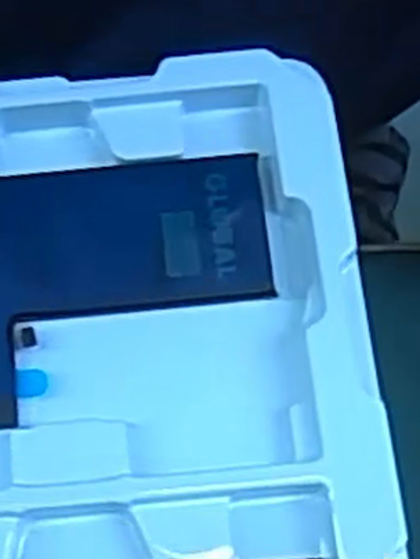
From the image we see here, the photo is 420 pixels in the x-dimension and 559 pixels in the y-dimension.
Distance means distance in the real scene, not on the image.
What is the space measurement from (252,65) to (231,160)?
2.5 cm

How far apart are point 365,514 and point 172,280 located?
0.236 feet

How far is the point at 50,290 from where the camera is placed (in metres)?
0.256

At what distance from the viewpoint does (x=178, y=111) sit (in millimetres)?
274

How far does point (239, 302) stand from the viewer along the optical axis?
0.262m

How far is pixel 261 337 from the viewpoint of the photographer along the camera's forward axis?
26.2 centimetres

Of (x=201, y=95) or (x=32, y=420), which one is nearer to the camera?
(x=32, y=420)

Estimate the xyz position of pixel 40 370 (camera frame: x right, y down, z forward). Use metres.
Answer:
(-0.041, 0.022, 0.251)

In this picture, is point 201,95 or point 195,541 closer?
point 195,541

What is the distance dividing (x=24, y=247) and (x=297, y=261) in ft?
0.228

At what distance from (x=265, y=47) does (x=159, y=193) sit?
0.048 metres

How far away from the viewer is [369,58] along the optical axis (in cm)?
28.9

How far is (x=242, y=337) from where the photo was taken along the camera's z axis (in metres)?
0.261

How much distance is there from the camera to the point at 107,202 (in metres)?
0.264

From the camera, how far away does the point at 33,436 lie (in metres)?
0.245

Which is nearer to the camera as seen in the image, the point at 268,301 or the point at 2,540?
the point at 2,540

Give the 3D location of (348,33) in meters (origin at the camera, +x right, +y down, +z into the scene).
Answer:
(0.036, -0.064, 0.276)

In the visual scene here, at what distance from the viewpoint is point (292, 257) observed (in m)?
0.269

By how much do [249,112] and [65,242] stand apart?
0.061 m

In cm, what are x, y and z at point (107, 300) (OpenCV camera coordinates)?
(-2.6, 0.5, 25.7)

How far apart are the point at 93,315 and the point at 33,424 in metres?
0.031
